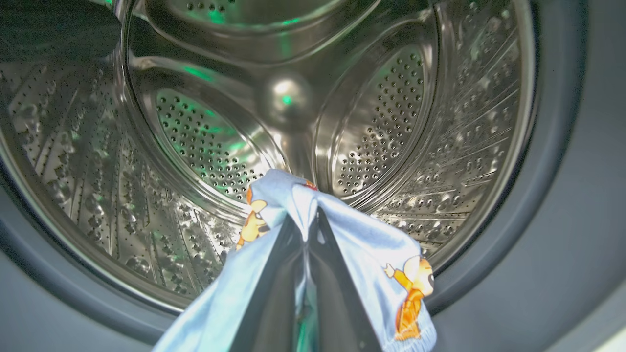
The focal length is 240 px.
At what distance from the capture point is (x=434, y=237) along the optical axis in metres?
0.319

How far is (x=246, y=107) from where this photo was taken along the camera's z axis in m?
0.417

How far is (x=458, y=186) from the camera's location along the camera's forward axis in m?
0.336

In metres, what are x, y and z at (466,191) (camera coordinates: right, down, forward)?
(0.205, 0.028, 0.317)

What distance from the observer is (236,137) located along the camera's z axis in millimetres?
435

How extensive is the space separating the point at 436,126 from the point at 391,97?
0.091m

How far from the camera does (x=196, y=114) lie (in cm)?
41.4

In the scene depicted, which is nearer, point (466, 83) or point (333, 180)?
point (466, 83)

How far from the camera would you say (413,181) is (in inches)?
16.82

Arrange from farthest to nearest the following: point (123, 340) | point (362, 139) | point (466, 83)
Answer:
1. point (362, 139)
2. point (466, 83)
3. point (123, 340)

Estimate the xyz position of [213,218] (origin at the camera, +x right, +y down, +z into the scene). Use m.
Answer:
(-0.172, 0.085, 0.424)

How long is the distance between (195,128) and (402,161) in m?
0.379

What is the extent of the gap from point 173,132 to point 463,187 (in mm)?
465

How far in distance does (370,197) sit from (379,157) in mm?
81

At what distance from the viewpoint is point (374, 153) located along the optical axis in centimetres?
45.1

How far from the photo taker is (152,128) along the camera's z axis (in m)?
0.401

